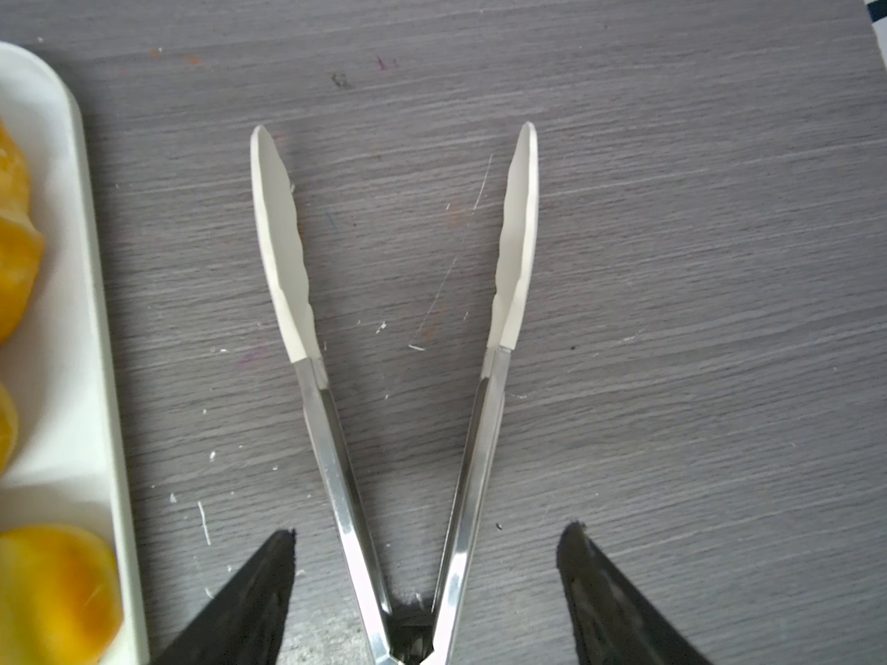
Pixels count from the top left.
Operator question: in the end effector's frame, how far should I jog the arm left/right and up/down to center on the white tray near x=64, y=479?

left 0.144m / down 0.026m

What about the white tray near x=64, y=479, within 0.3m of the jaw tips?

yes

